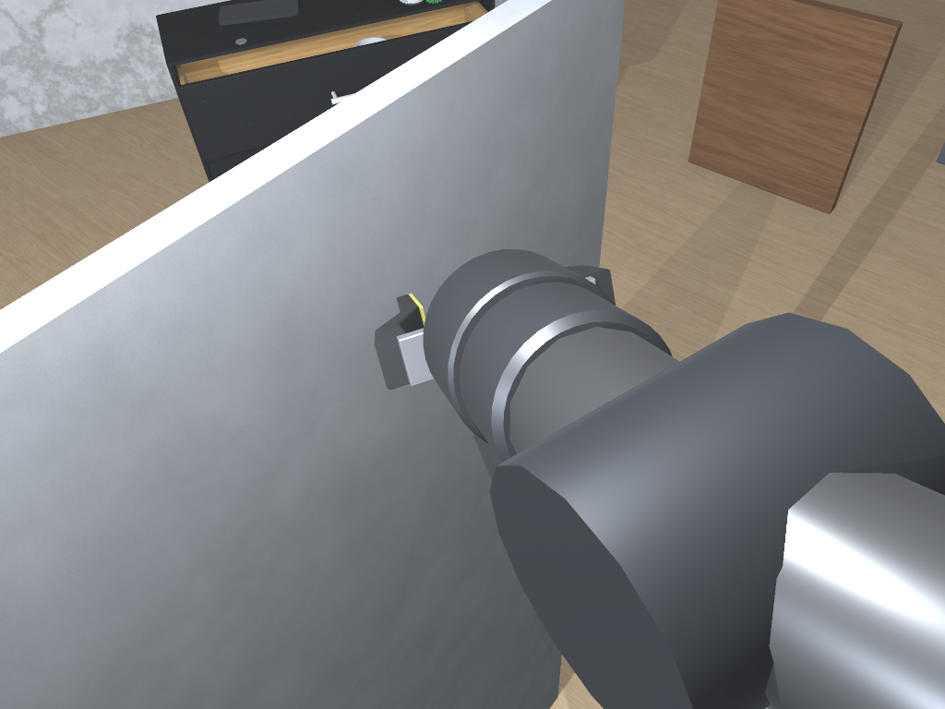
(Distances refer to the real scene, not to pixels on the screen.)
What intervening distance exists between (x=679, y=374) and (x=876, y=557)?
57 mm

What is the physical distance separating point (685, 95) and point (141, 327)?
9.218 ft

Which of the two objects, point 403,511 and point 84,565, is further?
point 403,511

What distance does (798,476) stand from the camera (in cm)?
15.4

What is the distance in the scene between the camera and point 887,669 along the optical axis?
13.3 cm

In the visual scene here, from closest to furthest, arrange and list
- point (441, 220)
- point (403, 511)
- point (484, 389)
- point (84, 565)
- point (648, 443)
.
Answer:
point (648, 443) < point (484, 389) < point (84, 565) < point (441, 220) < point (403, 511)

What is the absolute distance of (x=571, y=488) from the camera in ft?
0.50

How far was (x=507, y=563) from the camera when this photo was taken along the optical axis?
81.8cm

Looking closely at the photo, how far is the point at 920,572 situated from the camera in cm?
13.5

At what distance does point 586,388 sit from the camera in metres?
0.21

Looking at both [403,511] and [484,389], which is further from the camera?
[403,511]

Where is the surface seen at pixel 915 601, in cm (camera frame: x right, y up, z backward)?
(7.6, -4.2, -13.3)

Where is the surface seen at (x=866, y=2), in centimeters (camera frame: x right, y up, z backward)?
(163.1, 145.9, -321.4)

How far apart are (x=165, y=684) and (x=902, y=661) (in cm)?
40.3

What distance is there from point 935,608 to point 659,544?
0.05 m

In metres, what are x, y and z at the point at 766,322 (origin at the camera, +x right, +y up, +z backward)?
(0.073, 0.008, -0.192)

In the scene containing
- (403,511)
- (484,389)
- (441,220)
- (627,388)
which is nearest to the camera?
(627,388)

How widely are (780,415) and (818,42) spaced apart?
2213 millimetres

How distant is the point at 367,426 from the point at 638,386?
0.987 ft

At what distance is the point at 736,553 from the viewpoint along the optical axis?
0.15 meters

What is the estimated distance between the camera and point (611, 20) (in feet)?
1.58

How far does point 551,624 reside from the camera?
0.651 ft
